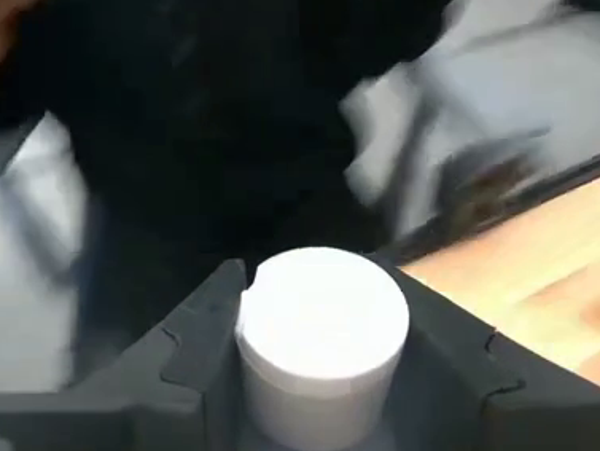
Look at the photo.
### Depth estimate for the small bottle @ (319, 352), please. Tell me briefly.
Estimated at 7.2 cm.

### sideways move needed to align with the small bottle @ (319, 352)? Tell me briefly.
Looks like 0.3 cm to the left.

